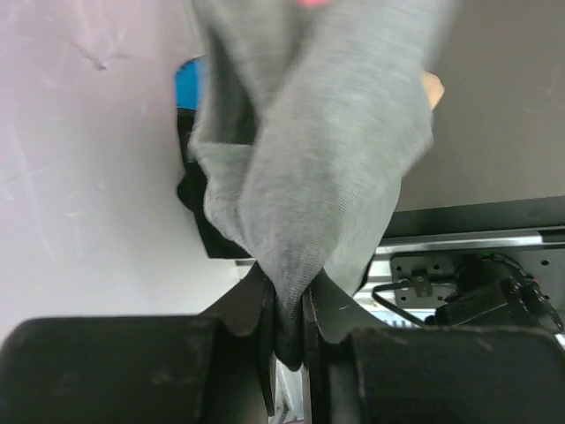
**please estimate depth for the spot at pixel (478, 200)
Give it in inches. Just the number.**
13.8

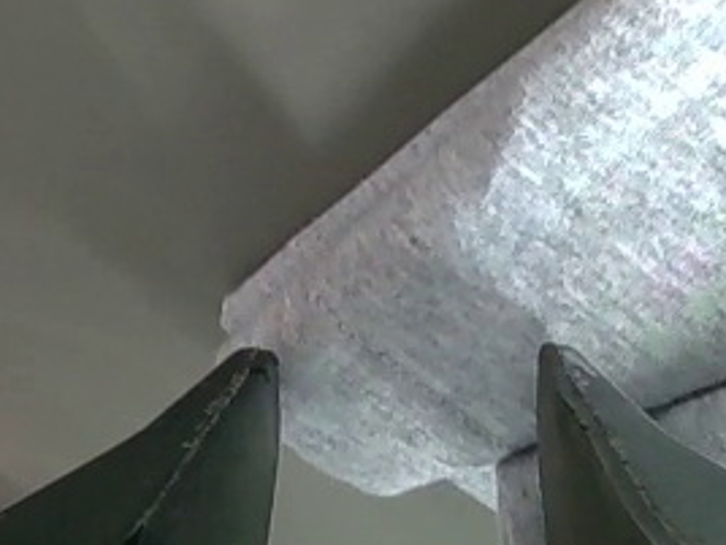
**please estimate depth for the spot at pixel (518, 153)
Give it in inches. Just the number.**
5.5

